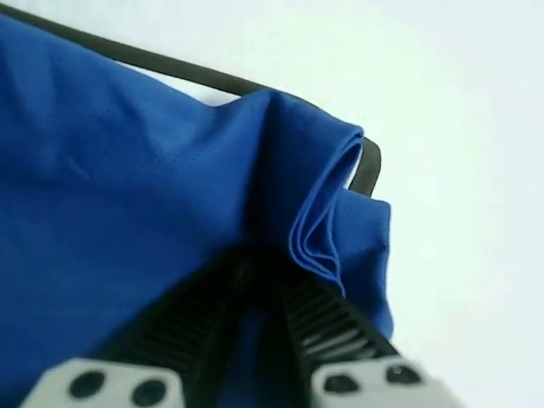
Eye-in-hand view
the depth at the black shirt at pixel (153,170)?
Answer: 12.1 cm
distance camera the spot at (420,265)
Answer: 18.6 cm
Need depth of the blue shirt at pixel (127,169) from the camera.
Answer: 12.0 cm
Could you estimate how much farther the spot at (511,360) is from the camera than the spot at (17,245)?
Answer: 9.1 cm
